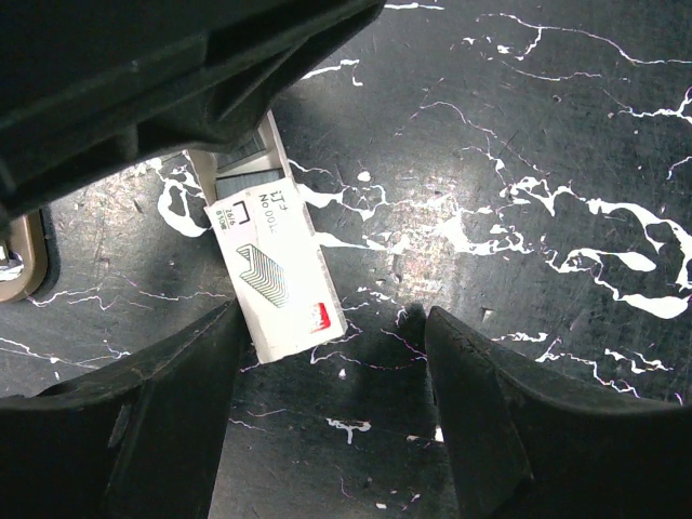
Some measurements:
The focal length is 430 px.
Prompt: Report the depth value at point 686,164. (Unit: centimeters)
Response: 16.5 cm

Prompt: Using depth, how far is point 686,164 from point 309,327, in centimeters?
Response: 16.0 cm

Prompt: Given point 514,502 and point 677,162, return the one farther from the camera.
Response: Point 677,162

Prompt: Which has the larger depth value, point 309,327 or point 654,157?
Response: Point 654,157

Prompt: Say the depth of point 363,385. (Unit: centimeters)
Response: 15.4 cm

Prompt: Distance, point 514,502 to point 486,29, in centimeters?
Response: 15.9 cm

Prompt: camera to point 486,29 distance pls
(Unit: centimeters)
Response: 16.0 cm

